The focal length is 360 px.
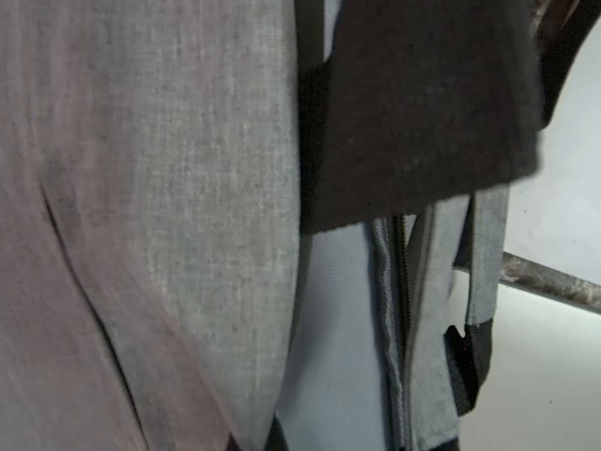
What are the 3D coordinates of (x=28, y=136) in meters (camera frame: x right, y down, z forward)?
(-0.066, -0.020, 0.081)

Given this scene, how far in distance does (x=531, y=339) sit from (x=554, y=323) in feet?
0.04

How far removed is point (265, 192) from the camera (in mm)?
67

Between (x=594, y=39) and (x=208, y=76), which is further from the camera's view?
(x=594, y=39)

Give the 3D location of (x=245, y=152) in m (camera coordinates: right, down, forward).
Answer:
(-0.011, -0.013, 0.067)

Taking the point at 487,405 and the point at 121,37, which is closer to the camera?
the point at 121,37

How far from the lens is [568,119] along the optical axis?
0.19 metres

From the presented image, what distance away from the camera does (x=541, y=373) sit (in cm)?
22.1

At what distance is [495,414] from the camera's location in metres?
0.23

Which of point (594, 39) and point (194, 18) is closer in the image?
point (194, 18)

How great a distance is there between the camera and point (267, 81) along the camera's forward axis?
0.213 ft

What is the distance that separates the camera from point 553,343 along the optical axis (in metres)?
0.21

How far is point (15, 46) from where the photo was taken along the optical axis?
0.08 metres

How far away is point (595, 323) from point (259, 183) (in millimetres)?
221

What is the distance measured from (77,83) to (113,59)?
0.41 inches

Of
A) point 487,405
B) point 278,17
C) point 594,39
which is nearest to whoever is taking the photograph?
point 278,17

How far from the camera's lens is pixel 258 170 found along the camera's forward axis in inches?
2.63

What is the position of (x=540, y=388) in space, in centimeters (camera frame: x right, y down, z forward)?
(13.3, 8.6, 22.3)

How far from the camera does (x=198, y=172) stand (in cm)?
6.8

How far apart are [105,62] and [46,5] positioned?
26 millimetres

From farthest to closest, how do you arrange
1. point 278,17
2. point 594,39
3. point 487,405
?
1. point 487,405
2. point 594,39
3. point 278,17

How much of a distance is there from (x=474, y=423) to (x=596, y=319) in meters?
0.09

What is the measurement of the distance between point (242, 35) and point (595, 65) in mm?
189
